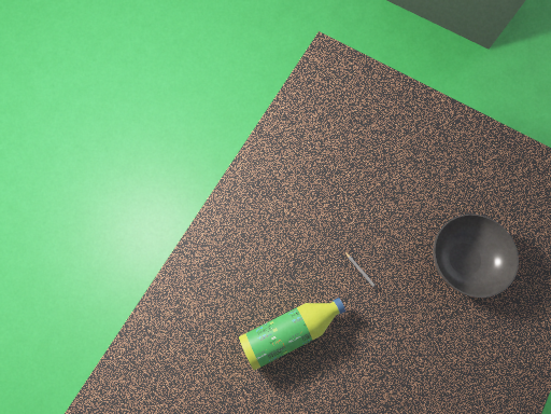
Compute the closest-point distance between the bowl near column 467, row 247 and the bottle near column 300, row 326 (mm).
approx. 204 mm
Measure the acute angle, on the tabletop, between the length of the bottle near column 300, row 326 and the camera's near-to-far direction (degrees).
approx. 63 degrees
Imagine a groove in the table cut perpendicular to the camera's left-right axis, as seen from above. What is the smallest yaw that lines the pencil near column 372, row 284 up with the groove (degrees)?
approx. 40 degrees
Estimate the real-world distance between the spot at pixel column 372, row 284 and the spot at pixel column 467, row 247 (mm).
approx. 225 mm
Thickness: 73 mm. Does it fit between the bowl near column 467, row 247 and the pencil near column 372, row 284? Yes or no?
yes
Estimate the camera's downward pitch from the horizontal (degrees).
approx. 74 degrees
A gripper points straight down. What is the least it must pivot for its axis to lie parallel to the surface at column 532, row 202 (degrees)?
approx. 90 degrees
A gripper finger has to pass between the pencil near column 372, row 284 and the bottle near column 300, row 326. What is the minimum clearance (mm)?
approx. 80 mm
